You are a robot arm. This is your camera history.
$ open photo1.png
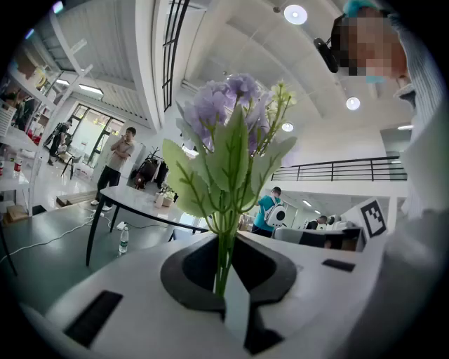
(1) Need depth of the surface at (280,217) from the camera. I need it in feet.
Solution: 5.5 ft
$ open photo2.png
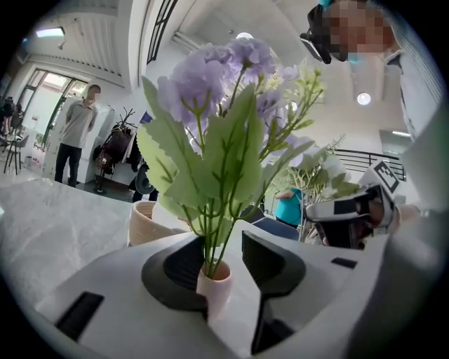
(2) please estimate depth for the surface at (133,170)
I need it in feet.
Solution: 6.9 ft
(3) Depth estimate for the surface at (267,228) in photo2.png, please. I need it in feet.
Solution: 2.3 ft
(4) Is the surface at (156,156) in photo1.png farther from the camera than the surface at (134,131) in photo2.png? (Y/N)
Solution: Y
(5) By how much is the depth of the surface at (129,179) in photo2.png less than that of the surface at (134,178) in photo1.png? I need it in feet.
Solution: 1.9 ft
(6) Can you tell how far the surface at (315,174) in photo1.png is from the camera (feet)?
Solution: 12.3 ft
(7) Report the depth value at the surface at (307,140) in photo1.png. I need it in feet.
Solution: 14.1 ft
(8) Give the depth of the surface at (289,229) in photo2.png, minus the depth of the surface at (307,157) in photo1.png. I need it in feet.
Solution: -11.7 ft
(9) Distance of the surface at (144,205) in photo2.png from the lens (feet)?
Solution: 0.8 ft
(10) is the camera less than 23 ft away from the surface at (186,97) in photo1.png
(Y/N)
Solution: Y
